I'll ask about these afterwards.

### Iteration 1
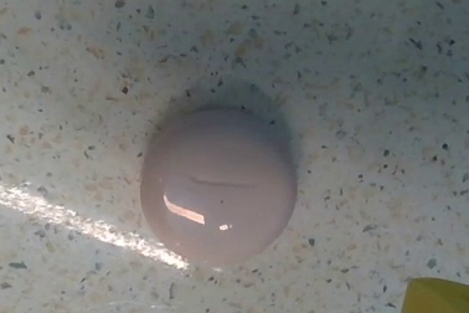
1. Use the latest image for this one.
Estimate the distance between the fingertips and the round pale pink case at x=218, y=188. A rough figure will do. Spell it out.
Fifty-three millimetres.

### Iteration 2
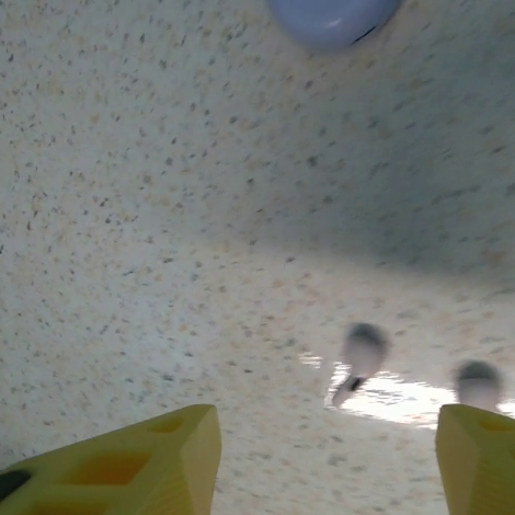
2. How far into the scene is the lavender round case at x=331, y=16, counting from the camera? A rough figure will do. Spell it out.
One hundred forty-one millimetres.

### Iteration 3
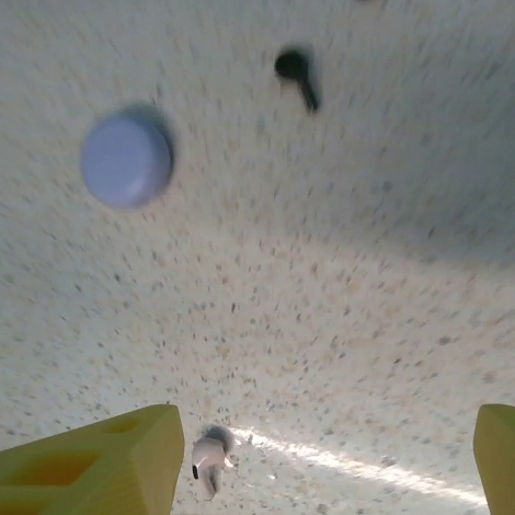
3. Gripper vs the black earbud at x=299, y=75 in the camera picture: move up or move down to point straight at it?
Up.
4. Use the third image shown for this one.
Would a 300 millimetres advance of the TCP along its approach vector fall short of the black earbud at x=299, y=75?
No.

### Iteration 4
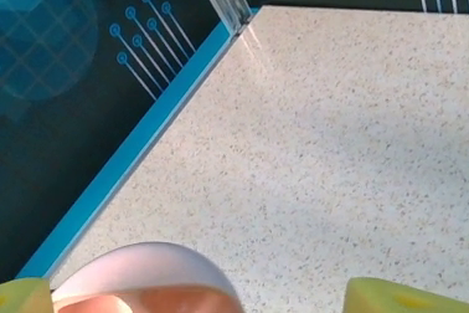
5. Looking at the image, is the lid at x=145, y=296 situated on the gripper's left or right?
Left.
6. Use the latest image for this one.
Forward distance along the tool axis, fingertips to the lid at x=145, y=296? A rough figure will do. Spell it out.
Six millimetres.
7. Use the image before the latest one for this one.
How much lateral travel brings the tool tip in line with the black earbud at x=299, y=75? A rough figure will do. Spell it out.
Twelve millimetres to the left.
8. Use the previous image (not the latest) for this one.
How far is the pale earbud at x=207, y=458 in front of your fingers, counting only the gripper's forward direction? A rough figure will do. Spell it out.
Eighty millimetres.
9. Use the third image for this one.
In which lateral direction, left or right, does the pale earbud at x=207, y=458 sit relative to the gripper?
Left.
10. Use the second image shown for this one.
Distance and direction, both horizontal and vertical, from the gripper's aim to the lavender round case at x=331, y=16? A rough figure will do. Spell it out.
One millimetre to the right / eighty-four millimetres up.
